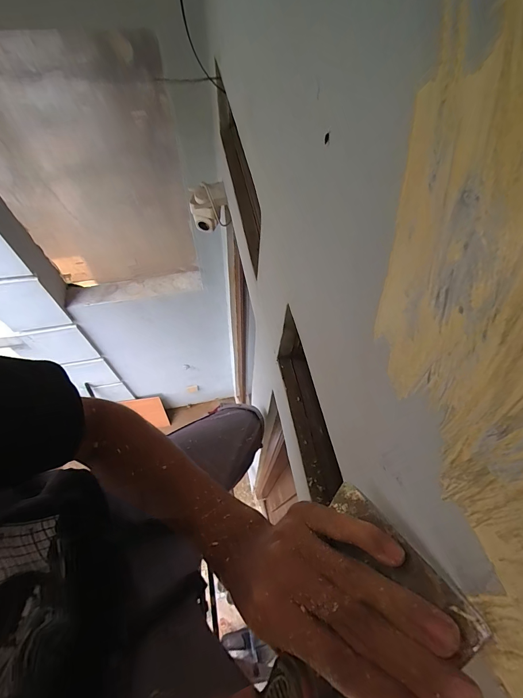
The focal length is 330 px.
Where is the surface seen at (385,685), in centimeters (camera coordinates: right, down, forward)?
(5.2, 14.1, 13.9)

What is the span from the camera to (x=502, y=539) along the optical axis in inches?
4.69

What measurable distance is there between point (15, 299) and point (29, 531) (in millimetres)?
1263

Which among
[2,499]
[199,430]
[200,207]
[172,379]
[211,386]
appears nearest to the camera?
[2,499]

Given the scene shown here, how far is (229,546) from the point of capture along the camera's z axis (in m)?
0.250

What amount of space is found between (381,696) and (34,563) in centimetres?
30.0

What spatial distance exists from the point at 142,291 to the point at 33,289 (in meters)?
0.407

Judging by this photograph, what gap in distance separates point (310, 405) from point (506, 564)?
35.8 centimetres

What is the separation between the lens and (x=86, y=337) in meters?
1.588

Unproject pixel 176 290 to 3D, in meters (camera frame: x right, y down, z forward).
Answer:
(-0.390, -0.268, 1.527)

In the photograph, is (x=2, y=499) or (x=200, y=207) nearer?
(x=2, y=499)

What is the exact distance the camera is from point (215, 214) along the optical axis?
89.6 cm

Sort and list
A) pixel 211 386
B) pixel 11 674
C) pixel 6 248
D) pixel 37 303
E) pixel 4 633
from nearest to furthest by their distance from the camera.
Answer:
pixel 4 633, pixel 11 674, pixel 6 248, pixel 37 303, pixel 211 386

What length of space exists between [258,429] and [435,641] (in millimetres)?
612

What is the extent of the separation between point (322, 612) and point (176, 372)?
1.999 m

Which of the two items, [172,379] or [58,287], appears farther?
[172,379]

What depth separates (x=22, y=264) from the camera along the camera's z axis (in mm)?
1159

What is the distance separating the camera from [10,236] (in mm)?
1131

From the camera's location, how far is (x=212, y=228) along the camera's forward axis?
3.112 ft

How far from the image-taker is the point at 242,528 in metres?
0.259

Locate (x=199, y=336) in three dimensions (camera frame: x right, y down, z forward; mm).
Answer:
(-353, -73, 1883)

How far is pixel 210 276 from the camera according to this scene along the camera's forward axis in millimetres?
1589

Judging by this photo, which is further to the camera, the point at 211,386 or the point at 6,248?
the point at 211,386
